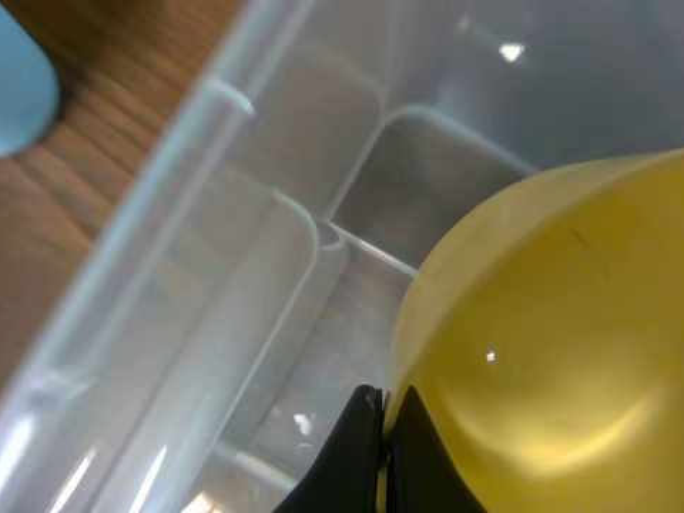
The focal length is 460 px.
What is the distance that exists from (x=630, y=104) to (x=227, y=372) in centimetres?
22.4

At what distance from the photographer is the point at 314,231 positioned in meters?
0.206

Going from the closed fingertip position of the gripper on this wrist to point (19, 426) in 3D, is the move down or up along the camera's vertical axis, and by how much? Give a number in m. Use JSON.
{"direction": "down", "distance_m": 0.036}

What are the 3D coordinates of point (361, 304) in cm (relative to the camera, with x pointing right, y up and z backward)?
(0.9, -2.1, -20.4)

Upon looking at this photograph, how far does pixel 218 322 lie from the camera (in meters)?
0.204

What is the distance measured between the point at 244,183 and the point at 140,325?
0.246 ft

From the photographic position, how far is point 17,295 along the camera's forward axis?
204 millimetres

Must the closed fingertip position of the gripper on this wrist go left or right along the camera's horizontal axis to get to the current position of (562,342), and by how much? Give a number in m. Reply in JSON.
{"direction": "right", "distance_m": 0.055}

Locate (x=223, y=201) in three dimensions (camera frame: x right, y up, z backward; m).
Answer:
(-0.051, 0.024, -0.207)

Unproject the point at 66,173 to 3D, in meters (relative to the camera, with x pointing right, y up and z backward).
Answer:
(-0.117, 0.036, -0.207)

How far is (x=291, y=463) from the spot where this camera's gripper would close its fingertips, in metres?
0.121

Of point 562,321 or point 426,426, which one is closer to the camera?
point 426,426

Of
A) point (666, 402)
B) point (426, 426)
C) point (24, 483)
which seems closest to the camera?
point (426, 426)

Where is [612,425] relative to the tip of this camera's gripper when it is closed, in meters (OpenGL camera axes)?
(0.069, -0.014, -0.030)

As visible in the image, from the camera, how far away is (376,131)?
20.9 centimetres

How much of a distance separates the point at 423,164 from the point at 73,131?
0.153m

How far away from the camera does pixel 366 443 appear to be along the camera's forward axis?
0.238ft

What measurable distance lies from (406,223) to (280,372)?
8.6cm

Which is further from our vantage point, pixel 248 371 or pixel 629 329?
pixel 248 371

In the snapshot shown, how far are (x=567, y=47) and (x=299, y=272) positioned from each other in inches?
6.50

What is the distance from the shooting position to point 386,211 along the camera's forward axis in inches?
8.11

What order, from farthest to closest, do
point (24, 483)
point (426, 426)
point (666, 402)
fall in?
point (24, 483) > point (666, 402) > point (426, 426)

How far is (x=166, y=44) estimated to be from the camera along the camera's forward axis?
0.691 ft

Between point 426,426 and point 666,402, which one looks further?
point 666,402

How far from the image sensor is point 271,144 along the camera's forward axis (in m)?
0.208

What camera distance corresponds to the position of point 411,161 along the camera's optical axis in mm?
208

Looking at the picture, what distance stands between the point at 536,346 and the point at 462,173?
4.02 inches
